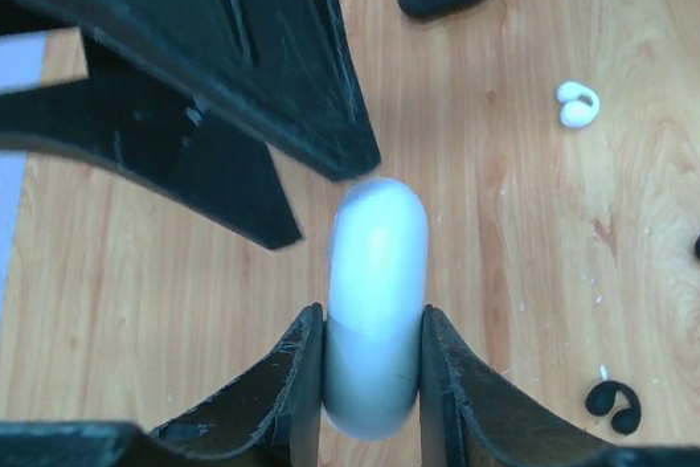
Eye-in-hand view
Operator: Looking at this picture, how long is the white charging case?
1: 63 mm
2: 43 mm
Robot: 1
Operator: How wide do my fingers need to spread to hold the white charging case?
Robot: 22 mm
